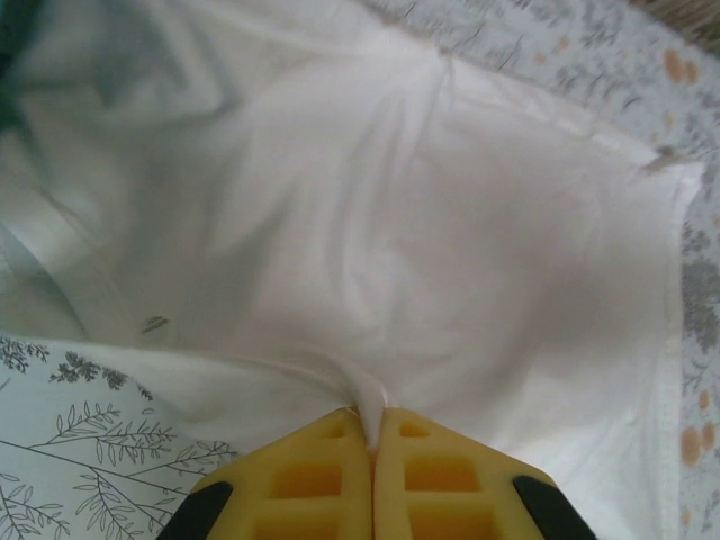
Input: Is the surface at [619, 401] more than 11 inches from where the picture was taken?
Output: yes
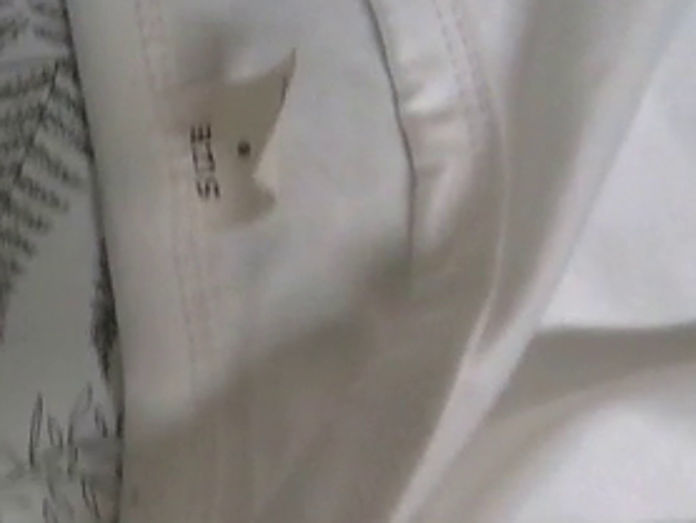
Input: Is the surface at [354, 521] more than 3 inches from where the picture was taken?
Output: yes
